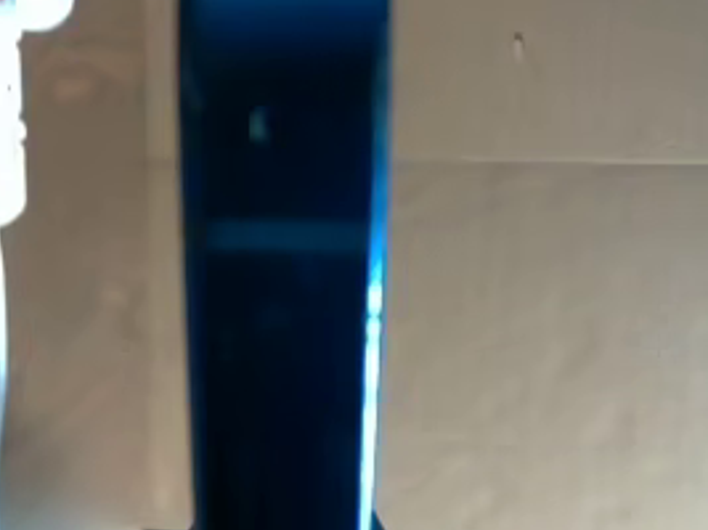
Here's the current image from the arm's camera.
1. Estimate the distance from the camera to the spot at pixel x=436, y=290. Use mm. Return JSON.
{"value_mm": 875}
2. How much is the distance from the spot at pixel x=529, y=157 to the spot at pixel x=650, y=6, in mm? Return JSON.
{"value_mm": 176}
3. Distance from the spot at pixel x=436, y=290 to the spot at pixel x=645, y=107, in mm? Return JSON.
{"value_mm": 264}
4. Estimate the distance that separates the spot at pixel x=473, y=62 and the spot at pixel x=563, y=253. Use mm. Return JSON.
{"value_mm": 206}
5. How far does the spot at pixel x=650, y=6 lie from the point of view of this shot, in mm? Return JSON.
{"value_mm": 810}
